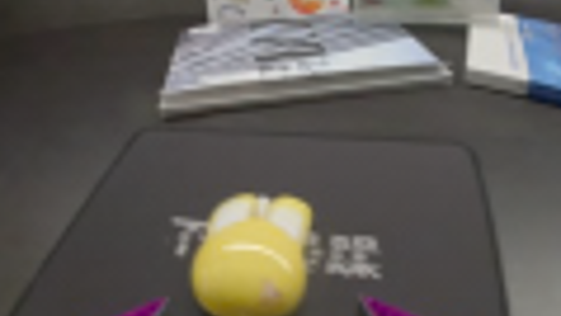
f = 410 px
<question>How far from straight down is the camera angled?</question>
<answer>Around 53°</answer>
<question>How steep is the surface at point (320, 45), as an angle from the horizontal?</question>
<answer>Around 1°</answer>
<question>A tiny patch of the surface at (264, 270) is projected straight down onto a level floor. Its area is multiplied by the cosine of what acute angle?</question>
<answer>Around 35°</answer>
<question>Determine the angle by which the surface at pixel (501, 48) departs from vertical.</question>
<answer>Around 88°</answer>
